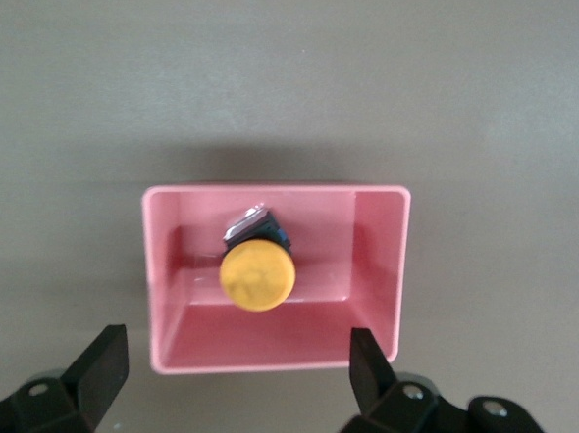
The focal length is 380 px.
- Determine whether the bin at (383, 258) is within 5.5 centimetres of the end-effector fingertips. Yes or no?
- no
